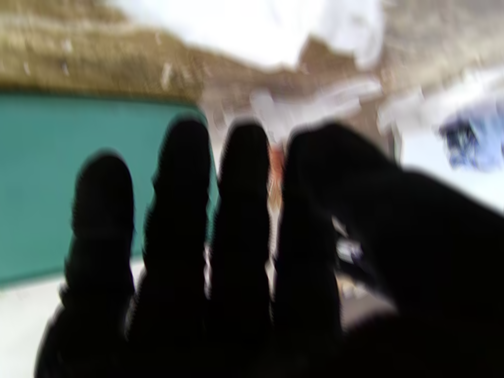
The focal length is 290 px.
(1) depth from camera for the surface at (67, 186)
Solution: 21.8 centimetres
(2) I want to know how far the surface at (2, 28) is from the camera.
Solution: 13.6 centimetres
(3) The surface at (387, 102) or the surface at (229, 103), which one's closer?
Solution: the surface at (229, 103)
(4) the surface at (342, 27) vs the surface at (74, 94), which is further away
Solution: the surface at (74, 94)
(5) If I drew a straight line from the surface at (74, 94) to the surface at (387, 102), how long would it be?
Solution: 37.1 centimetres
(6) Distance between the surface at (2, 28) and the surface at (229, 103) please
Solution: 20.7 centimetres
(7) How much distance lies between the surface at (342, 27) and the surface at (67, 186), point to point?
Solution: 23.1 centimetres
